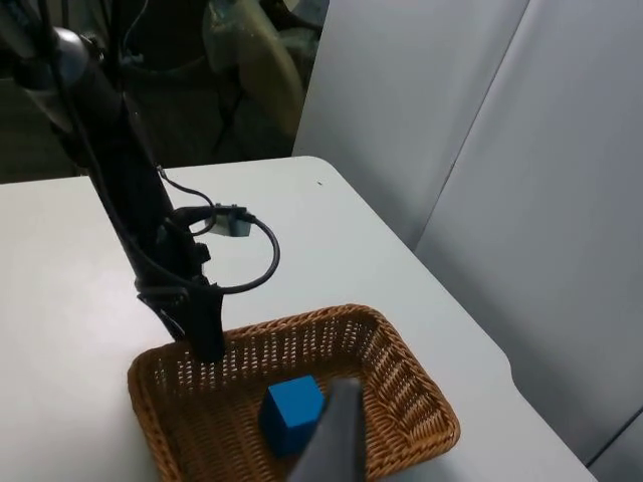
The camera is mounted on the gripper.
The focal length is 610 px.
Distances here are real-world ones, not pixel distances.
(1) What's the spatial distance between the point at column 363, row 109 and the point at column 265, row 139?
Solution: 1.48m
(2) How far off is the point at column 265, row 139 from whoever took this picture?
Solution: 2.49m
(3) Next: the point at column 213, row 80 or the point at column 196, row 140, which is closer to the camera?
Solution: the point at column 196, row 140
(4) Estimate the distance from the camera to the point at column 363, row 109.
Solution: 1.06m
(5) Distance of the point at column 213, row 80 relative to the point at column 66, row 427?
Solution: 2.45m
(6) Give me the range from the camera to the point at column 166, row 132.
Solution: 2.40m
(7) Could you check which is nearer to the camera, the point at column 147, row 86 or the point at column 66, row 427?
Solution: the point at column 66, row 427
